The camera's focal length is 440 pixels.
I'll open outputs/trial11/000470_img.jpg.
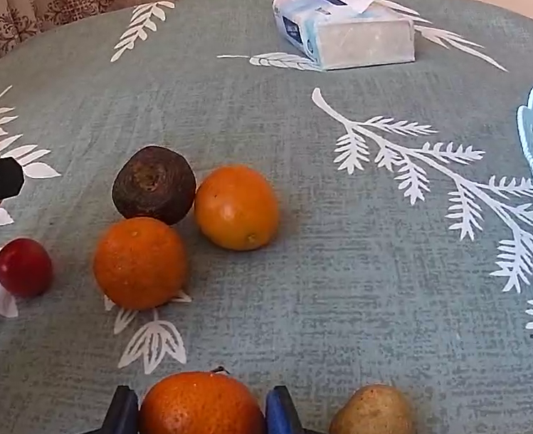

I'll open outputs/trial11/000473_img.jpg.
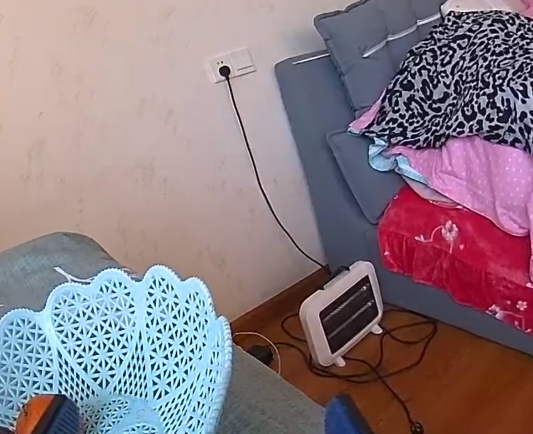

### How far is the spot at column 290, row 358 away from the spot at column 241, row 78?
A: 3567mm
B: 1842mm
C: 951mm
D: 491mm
C: 951mm

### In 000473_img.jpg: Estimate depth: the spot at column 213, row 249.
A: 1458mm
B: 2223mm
A: 1458mm

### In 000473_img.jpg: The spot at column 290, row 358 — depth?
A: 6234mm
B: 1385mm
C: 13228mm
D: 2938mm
B: 1385mm

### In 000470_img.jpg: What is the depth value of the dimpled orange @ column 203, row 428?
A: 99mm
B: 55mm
A: 99mm

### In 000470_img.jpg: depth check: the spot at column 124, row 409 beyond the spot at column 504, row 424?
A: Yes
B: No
B: No

